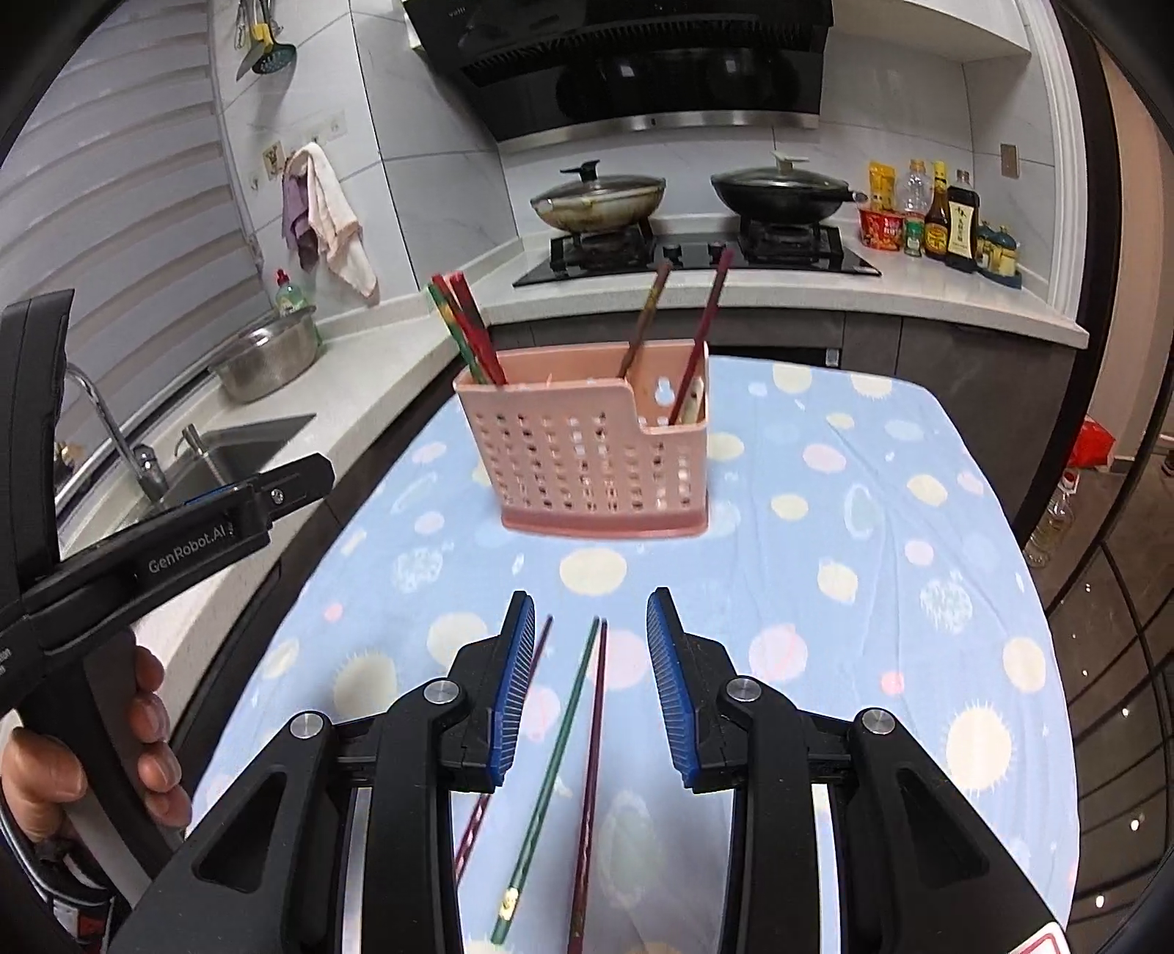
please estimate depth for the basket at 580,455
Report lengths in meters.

Its depth is about 0.335 meters.

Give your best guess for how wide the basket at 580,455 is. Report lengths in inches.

Close to 6.9 inches.

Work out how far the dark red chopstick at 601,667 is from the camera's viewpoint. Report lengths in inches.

I'd estimate 11.5 inches.

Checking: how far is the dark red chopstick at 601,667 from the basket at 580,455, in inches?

6.0 inches or so.

